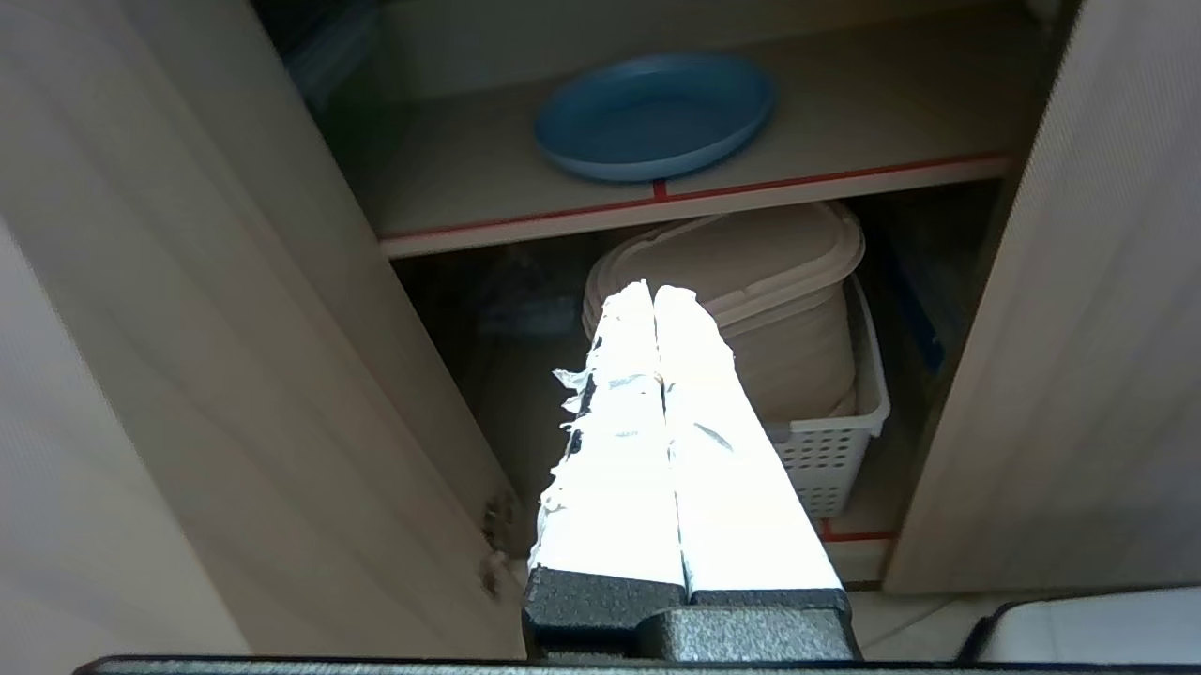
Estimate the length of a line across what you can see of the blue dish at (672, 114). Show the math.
Physical size ≈ 19.3 cm
Opposite edges: (535, 135), (774, 99)
Size in pixels = √((774 - 535)² + (135 - 99)²) = 242 px
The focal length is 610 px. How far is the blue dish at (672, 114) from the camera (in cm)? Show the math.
Depth = focal length · physical size / size in pixels = 610 · 19.3 / 242 = 48.6 cm
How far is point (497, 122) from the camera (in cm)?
57.9
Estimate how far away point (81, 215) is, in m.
0.24
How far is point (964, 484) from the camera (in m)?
0.49
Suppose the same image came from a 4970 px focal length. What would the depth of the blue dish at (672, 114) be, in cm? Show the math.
Depth = focal length · physical size / size in pixels = 4970 · 19.3 / 242 = 396.4 cm
